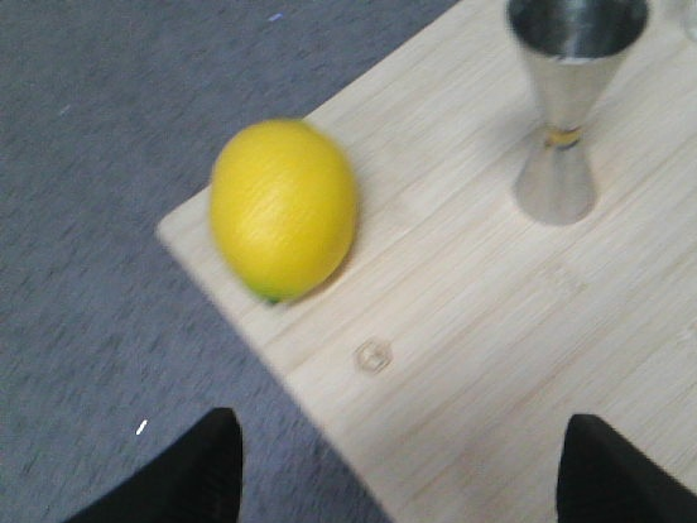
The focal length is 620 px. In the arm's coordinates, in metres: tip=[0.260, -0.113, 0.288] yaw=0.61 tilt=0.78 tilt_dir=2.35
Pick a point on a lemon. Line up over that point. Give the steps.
Lemon: at (282, 180)
Spot straight below the gripper: (451, 509)
Gap right in the image ≈ -0.065 m
Gap up in the image ≈ 0.123 m
Image right, in the arm's axes = (cos(yaw), sin(yaw)) = (cos(0.61), sin(0.61)) = (0.820, 0.573)
Image up, in the arm's axes = (-sin(yaw), cos(yaw)) = (-0.573, 0.820)
Move = gap right × image right + gap up × image up = -0.065 × (0.820, 0.573) + 0.123 × (-0.573, 0.820) = (-0.124, 0.064) m
Goal = tip + move = (0.260, -0.113) + (-0.124, 0.064) = (0.136, -0.049) m
Length of the move = √((-0.124)² + 0.064²) = 0.140 m
Lined up already (within 0.02 m)? 0.140 ≥ 0.02, so no
